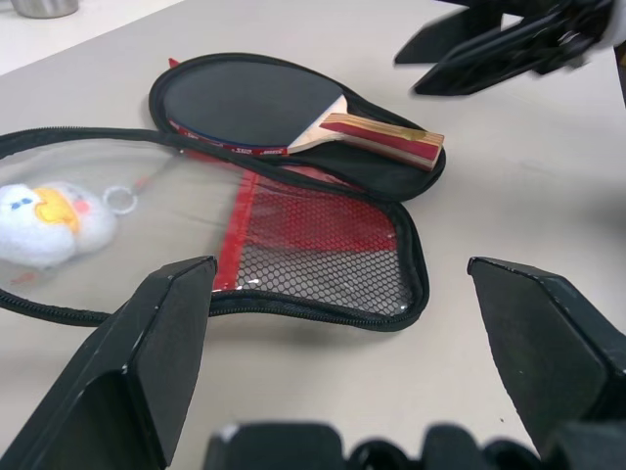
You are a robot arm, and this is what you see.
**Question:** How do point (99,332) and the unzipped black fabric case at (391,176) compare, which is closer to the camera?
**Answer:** Point (99,332)

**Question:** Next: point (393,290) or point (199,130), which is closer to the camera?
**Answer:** Point (393,290)

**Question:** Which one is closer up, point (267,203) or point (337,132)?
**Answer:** Point (267,203)

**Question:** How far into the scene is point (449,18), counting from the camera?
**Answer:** About 10.0 in

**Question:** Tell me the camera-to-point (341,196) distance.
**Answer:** About 10.6 in

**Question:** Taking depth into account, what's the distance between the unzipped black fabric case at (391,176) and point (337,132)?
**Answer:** About 2.3 in

